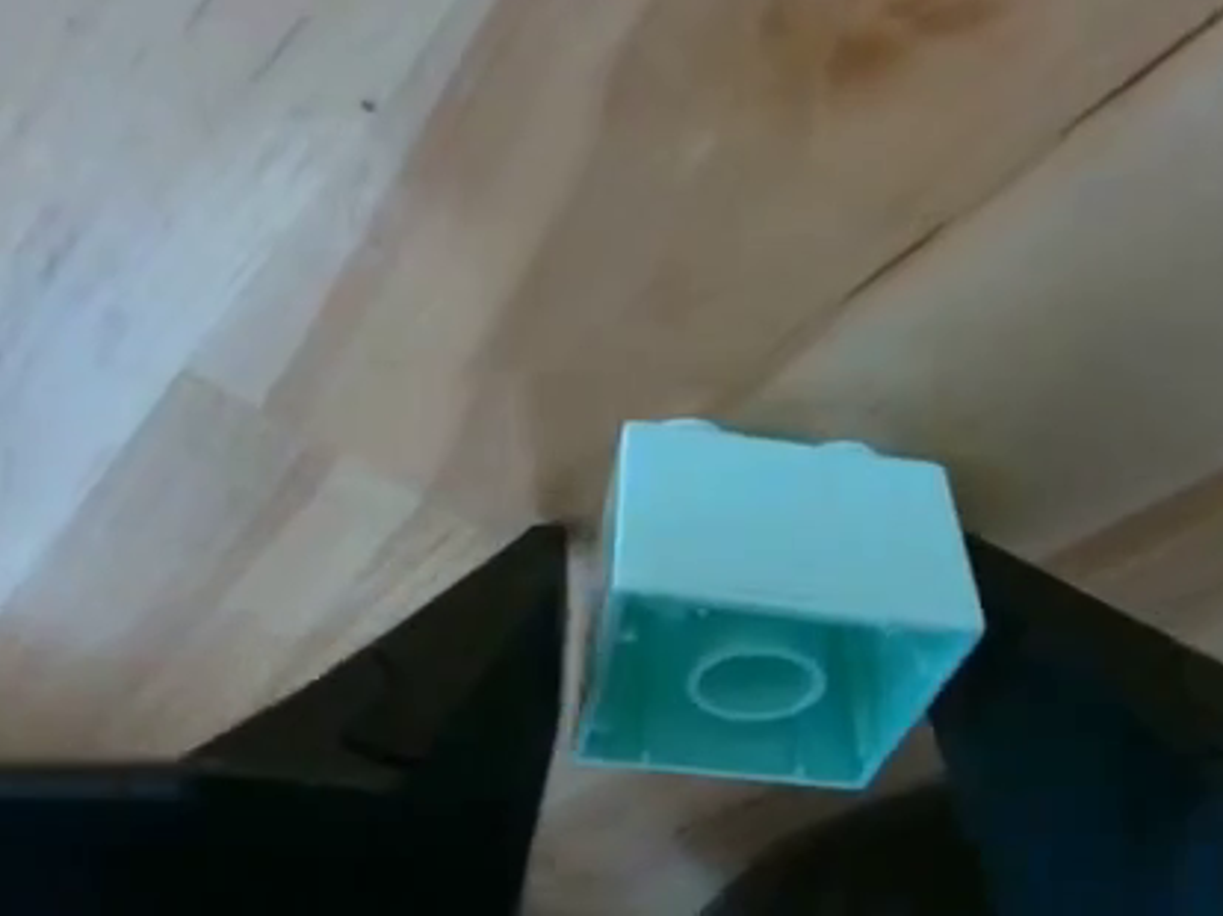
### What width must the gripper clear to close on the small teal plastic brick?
3.2 cm

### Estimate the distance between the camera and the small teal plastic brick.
8.4 cm

